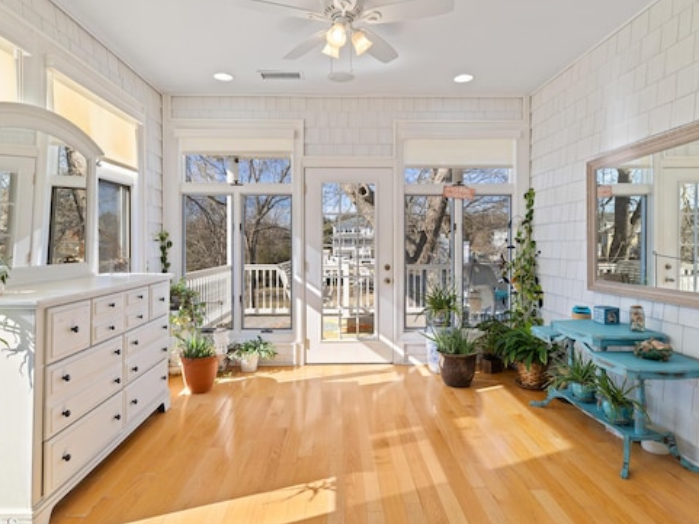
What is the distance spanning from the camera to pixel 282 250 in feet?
14.4

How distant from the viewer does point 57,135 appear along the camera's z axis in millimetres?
2567

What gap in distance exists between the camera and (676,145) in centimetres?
247

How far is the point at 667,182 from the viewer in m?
2.55

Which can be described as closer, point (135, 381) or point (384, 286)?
point (135, 381)

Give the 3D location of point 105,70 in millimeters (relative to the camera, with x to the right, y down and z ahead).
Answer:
(-1900, -1497, 3170)

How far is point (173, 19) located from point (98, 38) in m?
0.70

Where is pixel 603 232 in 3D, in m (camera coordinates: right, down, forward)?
(1.92, -0.22, 3.11)

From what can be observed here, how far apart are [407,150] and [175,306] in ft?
9.15

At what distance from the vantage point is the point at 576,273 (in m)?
3.51

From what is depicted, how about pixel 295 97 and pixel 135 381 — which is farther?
pixel 295 97

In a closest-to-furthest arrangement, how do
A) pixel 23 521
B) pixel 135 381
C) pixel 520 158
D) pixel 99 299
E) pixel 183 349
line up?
pixel 23 521 → pixel 99 299 → pixel 135 381 → pixel 183 349 → pixel 520 158

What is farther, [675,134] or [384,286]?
[384,286]

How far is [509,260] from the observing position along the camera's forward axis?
4.39 m

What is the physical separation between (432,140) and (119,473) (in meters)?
3.81

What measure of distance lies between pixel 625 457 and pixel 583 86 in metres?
2.75

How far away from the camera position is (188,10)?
270cm

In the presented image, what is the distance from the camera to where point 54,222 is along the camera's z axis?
2583 mm

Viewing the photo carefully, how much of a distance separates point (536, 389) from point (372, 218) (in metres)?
2.18

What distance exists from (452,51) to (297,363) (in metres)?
3.22

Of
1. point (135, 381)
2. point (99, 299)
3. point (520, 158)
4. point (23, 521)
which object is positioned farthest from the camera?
point (520, 158)

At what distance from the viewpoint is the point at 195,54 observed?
330 cm

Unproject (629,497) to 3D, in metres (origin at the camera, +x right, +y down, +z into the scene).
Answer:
(1.43, 1.19, 2.16)
